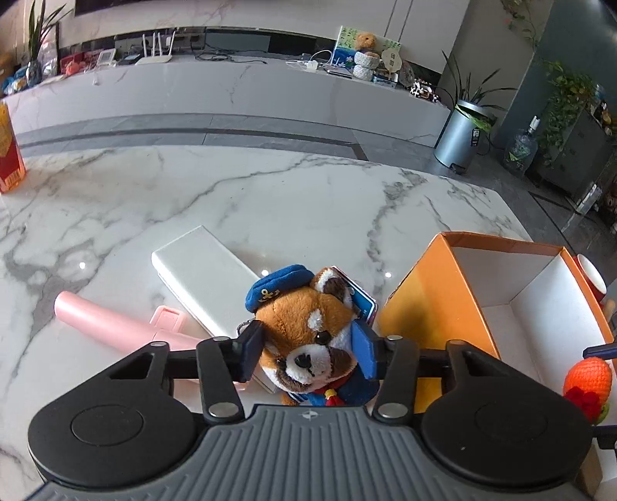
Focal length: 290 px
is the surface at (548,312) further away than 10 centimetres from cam Yes.
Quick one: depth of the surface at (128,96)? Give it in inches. 45.8 inches.
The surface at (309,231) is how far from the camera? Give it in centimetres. 32.4 centimetres.
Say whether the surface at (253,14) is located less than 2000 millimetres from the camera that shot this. Yes.
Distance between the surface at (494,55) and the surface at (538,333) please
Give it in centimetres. 215.4 centimetres.
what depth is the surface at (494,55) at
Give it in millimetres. 1349 millimetres.
